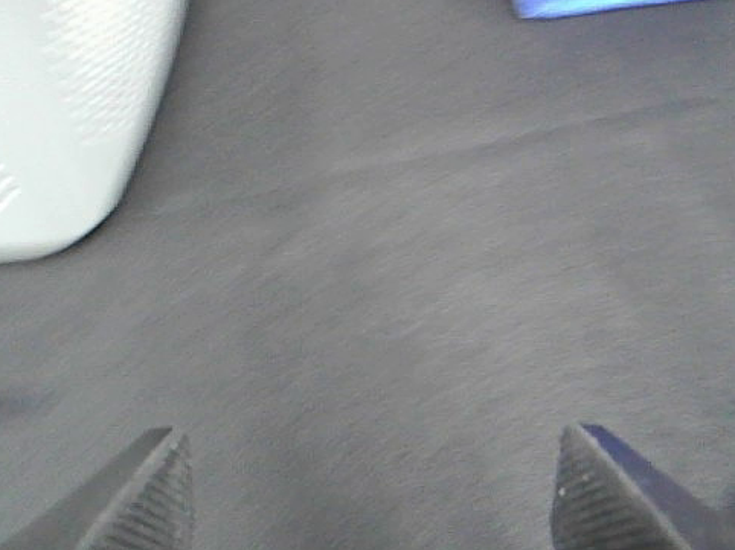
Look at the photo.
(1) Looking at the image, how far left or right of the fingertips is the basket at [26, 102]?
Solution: Left: 14.8 cm.
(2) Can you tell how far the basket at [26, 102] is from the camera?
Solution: 33.3 cm.
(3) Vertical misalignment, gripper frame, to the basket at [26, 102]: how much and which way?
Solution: Up: 2.8 cm.
